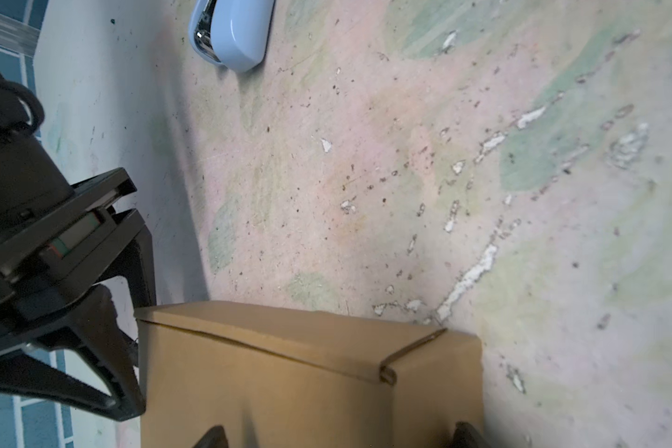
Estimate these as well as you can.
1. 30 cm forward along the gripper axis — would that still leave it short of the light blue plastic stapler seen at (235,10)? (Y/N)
N
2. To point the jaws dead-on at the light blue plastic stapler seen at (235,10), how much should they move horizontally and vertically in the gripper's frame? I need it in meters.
left: 0.048 m / up: 0.120 m
